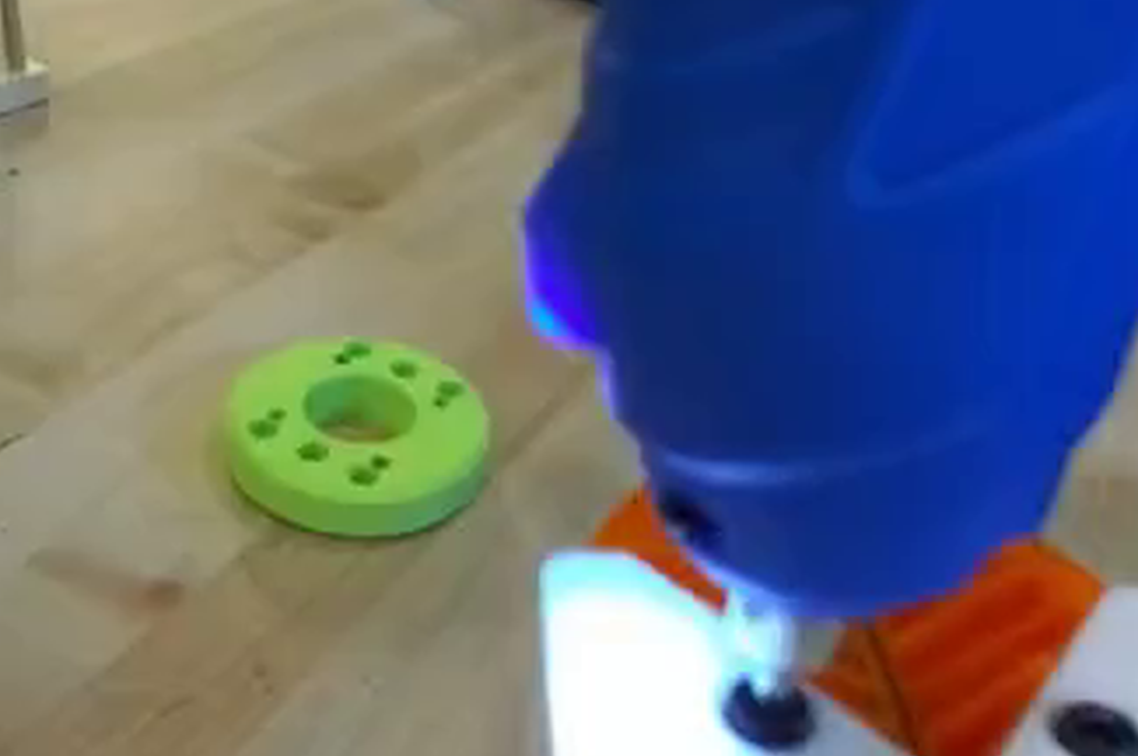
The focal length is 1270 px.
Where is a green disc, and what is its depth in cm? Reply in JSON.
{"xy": [351, 414], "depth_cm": 44.6}
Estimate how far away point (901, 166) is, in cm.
9.8
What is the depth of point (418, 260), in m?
0.548
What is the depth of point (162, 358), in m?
0.467
